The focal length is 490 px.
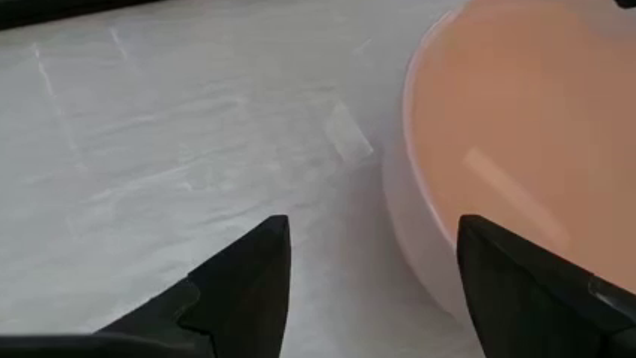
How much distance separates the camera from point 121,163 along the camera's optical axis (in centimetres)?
22.5

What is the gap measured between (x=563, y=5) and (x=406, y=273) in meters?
0.15

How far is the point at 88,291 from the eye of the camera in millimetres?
199

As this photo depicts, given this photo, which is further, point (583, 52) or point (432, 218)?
point (583, 52)

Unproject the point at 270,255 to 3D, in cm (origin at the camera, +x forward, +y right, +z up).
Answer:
(8.7, -0.8, -1.4)

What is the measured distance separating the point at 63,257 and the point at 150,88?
0.09m

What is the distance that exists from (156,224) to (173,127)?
0.168ft

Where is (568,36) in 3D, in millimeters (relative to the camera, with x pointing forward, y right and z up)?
(239, 128, 73)

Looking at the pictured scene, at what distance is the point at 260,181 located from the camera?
9.49 inches

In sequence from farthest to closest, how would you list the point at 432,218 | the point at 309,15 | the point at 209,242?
1. the point at 309,15
2. the point at 209,242
3. the point at 432,218

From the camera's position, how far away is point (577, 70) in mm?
247

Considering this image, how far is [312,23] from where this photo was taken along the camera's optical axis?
0.30 m

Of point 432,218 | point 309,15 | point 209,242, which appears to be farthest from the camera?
point 309,15

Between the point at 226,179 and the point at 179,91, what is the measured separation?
0.06m

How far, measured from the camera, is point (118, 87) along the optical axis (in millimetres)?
245

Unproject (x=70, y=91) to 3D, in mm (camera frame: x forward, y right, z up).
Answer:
(237, -121, 43)

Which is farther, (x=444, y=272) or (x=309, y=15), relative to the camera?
(x=309, y=15)

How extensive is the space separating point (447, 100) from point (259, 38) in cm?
11.7

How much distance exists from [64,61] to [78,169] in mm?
65

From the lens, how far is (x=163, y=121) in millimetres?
241

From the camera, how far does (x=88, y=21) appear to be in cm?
26.1

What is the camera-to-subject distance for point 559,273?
0.08 m

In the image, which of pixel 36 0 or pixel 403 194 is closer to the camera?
pixel 403 194
